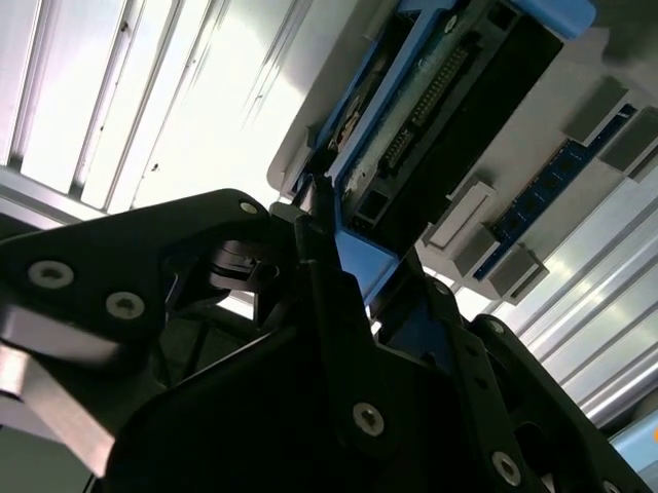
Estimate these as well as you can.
[request] Please tell me the depth of the spot at (234,199) as seen from the camera. Answer in a sentence.
[reply] The camera is separated from the spot at (234,199) by 10.7 centimeters.
[request] For this image, is the camera closer to the spot at (125,346) or not, when compared with the spot at (556,60)? Return a boolean.
[reply] True
[request] For this image, determine the depth of the spot at (92,266). Answer in a sentence.
[reply] The distance from the camera to the spot at (92,266) is 6.9 centimeters.
[request] How much is the distance from the spot at (92,266) to the spot at (556,60)? Answer in a sentence.
[reply] distance from the spot at (92,266) to the spot at (556,60) is roughly 25.9 centimeters
[request] How far is the spot at (255,401) from where the picture was taken? Answer in a sentence.
[reply] The range from the camera to the spot at (255,401) is 6.6 centimeters.
[request] Please report the distance between the lens and the spot at (609,50). Answer in a sentence.
[reply] The spot at (609,50) lies at roughly 11.7 centimeters from the camera.
[request] More than 10 centimeters between the camera and the spot at (655,180)? Return a boolean.
[reply] True
[request] Can you estimate how far the spot at (125,346) is from the spot at (255,401)? Answer in a sentence.
[reply] From the spot at (255,401) to the spot at (125,346) it is 2.2 centimeters.
